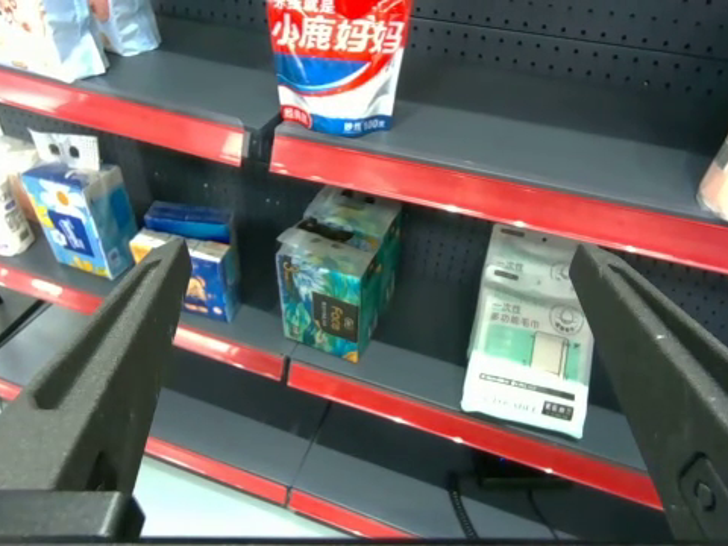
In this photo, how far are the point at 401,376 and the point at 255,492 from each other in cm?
45.1

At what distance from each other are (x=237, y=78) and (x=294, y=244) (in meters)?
0.22

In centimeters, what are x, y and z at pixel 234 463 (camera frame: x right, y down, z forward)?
(-26.0, 38.4, 98.7)

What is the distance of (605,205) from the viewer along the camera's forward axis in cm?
46.4

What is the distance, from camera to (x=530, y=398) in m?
0.71

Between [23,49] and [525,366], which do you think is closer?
[23,49]

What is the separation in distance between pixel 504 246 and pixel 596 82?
0.26 m

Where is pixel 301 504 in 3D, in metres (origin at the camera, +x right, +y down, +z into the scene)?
(-0.122, 0.456, 0.966)

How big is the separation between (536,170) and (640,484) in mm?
479

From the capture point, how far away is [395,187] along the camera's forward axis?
1.672 feet

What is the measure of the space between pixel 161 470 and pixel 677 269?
1.07m

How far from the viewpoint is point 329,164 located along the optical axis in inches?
20.55

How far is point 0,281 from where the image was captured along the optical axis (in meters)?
0.89

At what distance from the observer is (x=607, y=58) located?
2.119ft

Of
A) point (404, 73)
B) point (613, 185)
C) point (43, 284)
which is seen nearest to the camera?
point (613, 185)

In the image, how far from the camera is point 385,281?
0.81 metres

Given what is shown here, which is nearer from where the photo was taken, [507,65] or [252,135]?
[252,135]

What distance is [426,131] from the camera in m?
0.55

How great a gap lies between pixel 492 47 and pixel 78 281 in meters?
0.78

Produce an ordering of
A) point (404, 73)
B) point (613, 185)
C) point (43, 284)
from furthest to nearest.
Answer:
point (43, 284) > point (404, 73) > point (613, 185)

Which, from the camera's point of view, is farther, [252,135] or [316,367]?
[316,367]

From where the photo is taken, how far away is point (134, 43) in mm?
652

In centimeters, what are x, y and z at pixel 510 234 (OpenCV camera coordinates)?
(23.5, -6.1, 80.5)
